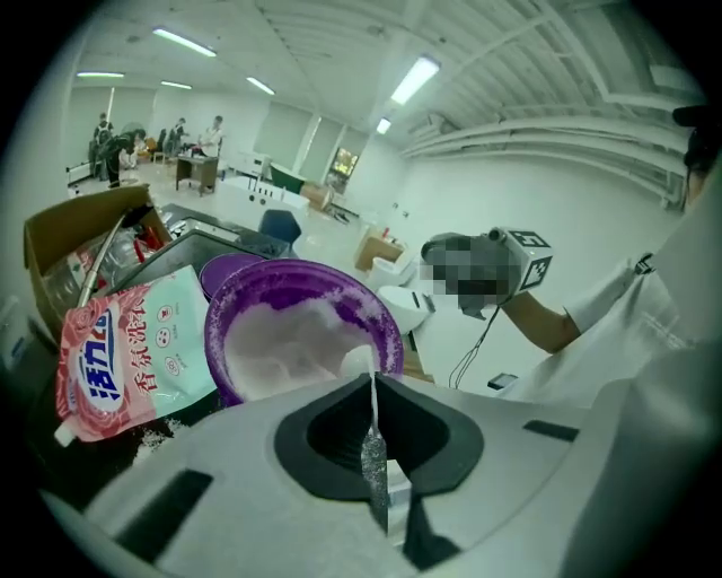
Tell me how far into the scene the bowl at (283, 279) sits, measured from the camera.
18.3 centimeters from the camera.

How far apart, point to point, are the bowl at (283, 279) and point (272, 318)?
Just about 4.7 centimeters.

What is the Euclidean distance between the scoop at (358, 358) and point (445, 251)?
The distance is about 15.5 centimeters.

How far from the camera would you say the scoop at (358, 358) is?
Roughly 13.0 centimeters.

